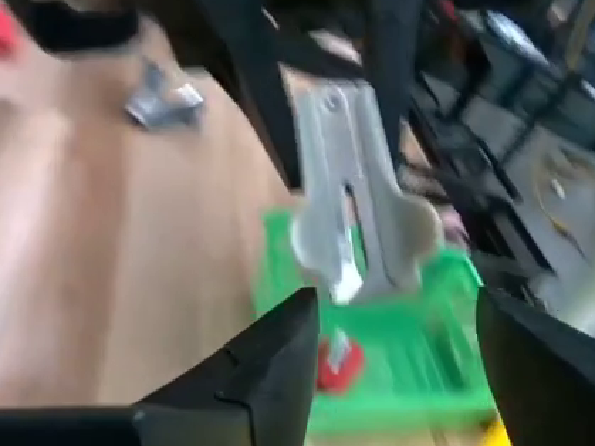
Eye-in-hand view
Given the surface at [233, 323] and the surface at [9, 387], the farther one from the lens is the surface at [233, 323].
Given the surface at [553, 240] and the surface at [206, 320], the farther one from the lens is the surface at [553, 240].
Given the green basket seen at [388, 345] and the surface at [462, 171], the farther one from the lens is the surface at [462, 171].
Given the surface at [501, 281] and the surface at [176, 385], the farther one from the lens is the surface at [501, 281].
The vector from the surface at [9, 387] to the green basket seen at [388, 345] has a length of 7.8 inches.
